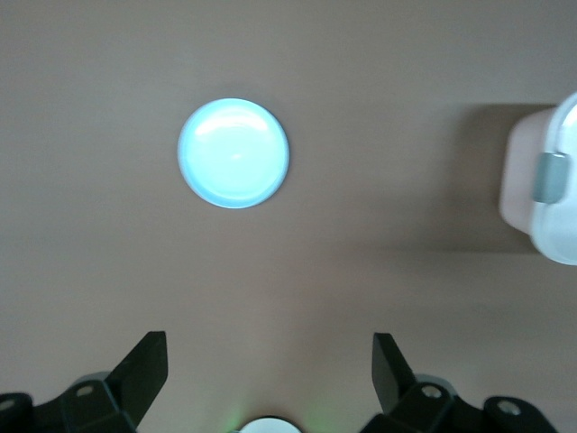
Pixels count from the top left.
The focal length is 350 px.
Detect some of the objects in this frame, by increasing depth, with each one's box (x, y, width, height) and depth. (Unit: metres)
- white round object: [500, 93, 77, 172]; 0.456 m
- light blue round lid: [531, 93, 46, 172]; 0.463 m
- light blue round lid: [178, 98, 111, 110]; 0.605 m

